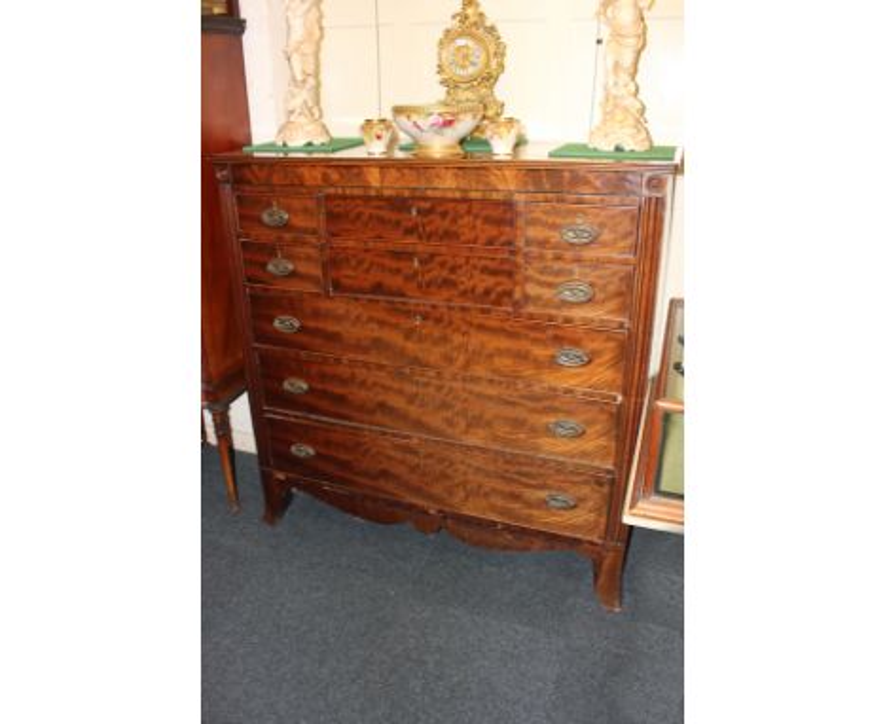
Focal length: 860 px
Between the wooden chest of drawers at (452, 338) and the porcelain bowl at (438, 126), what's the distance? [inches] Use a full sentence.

Measured in 3D, the distance from the wooden chest of drawers at (452, 338) to the porcelain bowl at (438, 126) is 23 in.

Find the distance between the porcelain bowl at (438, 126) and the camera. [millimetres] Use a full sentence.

The z-distance from the camera to the porcelain bowl at (438, 126) is 2343 mm.

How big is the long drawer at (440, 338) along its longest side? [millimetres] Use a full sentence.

The overall length of the long drawer at (440, 338) works out to 1061 mm.

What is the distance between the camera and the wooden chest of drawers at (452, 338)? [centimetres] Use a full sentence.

Looking through the camera, the wooden chest of drawers at (452, 338) is about 241 cm away.

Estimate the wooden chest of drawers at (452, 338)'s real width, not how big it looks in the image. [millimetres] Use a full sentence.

For the wooden chest of drawers at (452, 338), the width is 1135 mm.

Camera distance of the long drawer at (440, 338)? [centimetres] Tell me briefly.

The depth of the long drawer at (440, 338) is 242 cm.

